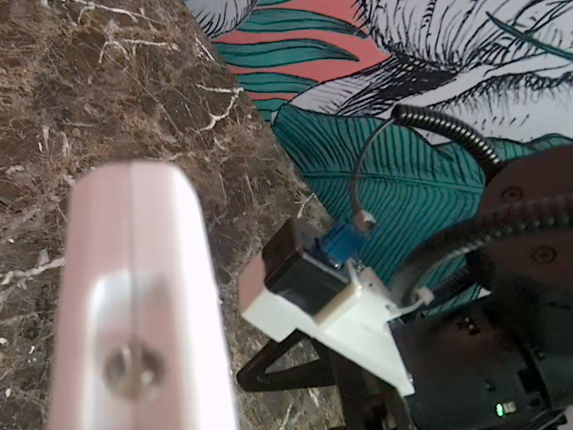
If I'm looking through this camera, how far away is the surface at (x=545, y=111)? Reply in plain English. Measured from the camera, the surface at (x=545, y=111) is 66.9 centimeters away.
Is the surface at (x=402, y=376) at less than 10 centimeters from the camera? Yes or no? No
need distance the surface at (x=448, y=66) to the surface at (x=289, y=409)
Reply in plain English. From the surface at (x=448, y=66) to the surface at (x=289, y=409) it is 46.9 centimeters.
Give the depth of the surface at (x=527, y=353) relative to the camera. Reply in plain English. From the viewpoint of this photo, the surface at (x=527, y=353) is 23.4 centimeters away.
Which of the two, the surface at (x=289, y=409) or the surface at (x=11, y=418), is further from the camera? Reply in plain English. Out of the surface at (x=289, y=409) and the surface at (x=11, y=418), the one further from the camera is the surface at (x=289, y=409).
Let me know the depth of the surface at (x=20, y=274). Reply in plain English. The camera is separated from the surface at (x=20, y=274) by 26.7 centimeters.
